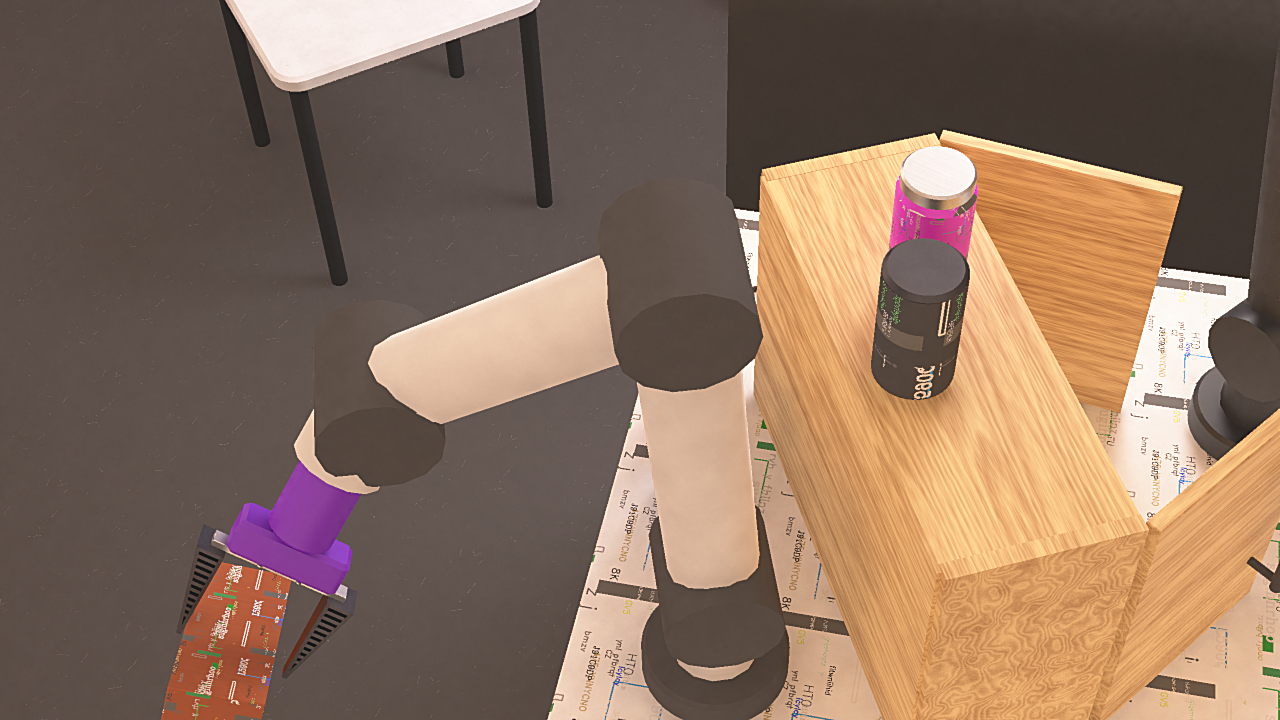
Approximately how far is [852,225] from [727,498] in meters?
0.303

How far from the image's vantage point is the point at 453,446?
291.4cm

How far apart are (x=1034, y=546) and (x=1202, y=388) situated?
1.682 feet

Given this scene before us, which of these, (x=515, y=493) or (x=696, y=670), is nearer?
(x=696, y=670)

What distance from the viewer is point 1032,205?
1678 mm

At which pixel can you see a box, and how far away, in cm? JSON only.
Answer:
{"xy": [228, 647], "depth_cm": 152.5}

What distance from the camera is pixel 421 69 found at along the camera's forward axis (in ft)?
11.411

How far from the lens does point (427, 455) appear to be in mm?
1448

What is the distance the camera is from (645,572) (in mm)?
1737

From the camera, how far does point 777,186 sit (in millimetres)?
1628

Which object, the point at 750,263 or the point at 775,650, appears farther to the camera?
the point at 750,263

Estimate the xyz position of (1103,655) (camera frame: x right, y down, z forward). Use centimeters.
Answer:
(37.6, 24.0, 152.4)

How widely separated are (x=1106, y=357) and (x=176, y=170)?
201.7cm

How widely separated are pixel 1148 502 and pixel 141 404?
5.767 ft

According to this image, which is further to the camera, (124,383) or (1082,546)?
(124,383)

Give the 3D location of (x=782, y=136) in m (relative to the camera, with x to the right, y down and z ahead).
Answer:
(0.175, -0.275, 2.309)

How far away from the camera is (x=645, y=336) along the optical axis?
1235 mm

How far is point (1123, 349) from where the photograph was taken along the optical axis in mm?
1771
